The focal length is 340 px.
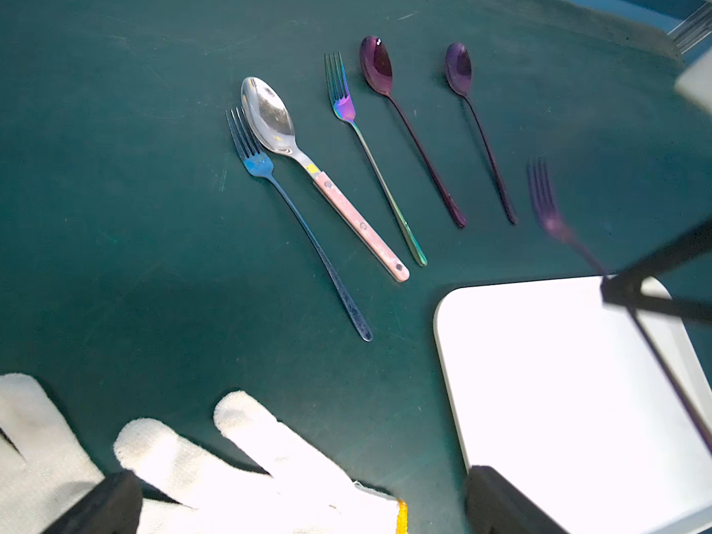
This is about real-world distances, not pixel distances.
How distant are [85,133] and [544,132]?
0.489 metres

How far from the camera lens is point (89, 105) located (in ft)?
0.790

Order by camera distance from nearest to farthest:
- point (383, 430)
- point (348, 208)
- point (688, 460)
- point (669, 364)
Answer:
point (383, 430) → point (348, 208) → point (688, 460) → point (669, 364)

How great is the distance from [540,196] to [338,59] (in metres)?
0.262

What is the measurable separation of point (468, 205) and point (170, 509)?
0.345 metres

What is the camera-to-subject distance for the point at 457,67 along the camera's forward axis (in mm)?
411

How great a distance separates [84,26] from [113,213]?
16.6cm

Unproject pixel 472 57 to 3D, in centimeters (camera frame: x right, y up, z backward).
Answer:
(13.8, 24.0, -45.0)

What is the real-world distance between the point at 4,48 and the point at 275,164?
0.734 feet

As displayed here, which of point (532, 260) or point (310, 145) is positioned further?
point (532, 260)

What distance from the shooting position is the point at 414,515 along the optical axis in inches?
9.84

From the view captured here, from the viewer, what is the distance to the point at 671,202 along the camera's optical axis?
0.512m

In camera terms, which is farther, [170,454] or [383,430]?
[383,430]

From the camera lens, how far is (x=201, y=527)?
0.186 m

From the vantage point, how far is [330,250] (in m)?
0.287

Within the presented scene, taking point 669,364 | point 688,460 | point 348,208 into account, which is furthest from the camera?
point 669,364

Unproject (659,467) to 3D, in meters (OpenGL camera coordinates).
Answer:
(0.275, -0.173, -0.355)

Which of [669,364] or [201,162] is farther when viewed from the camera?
[669,364]

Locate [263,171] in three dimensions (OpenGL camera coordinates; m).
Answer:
(-0.080, 0.075, -0.281)

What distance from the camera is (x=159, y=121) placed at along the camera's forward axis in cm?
26.1

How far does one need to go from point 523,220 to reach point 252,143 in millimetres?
288

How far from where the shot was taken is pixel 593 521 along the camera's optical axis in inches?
12.09

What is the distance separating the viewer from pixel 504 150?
1.367 feet
